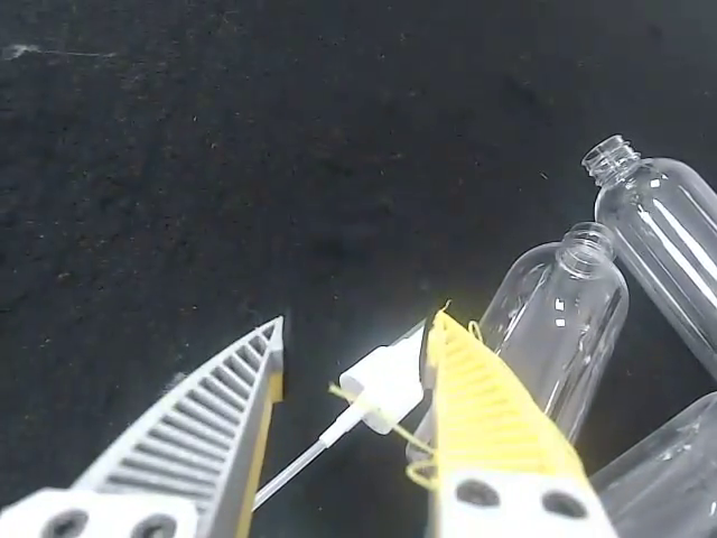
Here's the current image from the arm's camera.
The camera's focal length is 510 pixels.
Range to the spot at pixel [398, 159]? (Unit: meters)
0.231 meters

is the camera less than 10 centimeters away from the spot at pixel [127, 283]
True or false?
false

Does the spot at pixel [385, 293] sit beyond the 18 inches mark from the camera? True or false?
false

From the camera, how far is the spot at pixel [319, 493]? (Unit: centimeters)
16.3 centimeters

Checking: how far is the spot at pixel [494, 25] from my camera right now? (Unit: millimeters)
287 millimeters

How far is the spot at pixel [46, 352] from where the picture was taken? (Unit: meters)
0.170 meters

